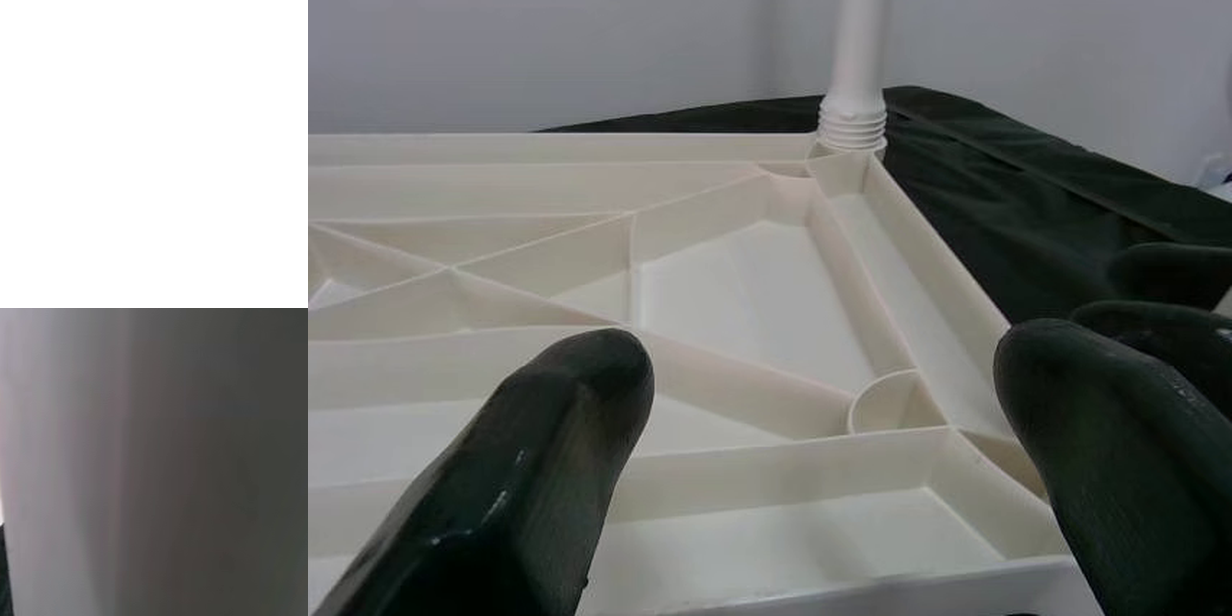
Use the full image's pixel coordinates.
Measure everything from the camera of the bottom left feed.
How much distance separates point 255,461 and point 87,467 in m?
0.018

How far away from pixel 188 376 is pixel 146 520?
0.017 metres

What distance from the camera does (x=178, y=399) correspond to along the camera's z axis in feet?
0.158

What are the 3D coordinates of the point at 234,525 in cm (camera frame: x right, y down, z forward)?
(0.9, 0.7, 5.3)

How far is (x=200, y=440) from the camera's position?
0.163 feet

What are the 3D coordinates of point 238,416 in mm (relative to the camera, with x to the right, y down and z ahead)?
(8, -5, 49)

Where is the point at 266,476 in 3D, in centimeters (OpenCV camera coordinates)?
(1.2, 0.2, 5.1)

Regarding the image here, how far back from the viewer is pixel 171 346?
0.152 feet

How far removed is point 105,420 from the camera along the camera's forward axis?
48mm

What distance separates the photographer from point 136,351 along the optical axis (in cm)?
4.5

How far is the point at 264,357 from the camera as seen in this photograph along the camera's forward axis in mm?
48

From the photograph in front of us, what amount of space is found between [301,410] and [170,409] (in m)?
0.013

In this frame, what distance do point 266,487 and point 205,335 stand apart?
17 mm

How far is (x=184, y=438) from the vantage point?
1.96 inches

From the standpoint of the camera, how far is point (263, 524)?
53 mm

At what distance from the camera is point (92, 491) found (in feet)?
0.177
